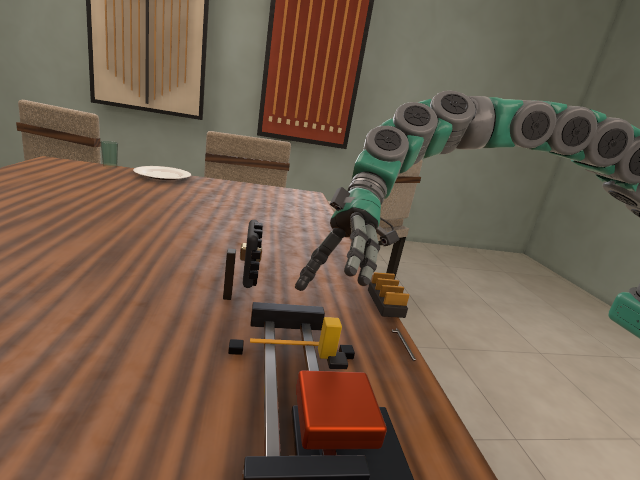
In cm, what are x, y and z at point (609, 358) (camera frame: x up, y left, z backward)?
(-73.6, -179.8, -226.7)

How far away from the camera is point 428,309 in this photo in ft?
8.125

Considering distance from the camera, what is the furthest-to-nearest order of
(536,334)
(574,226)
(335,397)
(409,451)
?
(574,226) > (536,334) > (409,451) > (335,397)

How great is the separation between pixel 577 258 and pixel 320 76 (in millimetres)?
2879

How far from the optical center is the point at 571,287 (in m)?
3.331

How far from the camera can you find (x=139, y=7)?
265.2 cm

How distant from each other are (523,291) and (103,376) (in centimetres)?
325.9

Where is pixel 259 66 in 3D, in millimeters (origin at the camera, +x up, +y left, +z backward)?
(1440, 502, -3031)

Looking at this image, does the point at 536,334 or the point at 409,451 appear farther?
the point at 536,334

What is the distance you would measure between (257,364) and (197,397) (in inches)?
4.02

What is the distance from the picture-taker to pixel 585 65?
3.417m

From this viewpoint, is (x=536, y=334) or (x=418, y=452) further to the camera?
(x=536, y=334)

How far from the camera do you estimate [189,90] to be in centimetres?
292.6

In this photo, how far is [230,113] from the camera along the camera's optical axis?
3.130m

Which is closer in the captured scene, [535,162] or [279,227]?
[279,227]

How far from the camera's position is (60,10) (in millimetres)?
2707

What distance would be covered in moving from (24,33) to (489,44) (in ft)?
12.279

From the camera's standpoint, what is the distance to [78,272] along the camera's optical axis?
712mm

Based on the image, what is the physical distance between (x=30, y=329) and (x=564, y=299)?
3525mm

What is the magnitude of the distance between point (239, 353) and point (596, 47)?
4.343 metres

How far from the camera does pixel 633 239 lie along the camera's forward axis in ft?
9.649

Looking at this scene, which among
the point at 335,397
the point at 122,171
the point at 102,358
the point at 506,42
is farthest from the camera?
the point at 506,42

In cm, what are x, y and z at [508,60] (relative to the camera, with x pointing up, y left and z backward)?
(162.2, -170.4, -330.1)
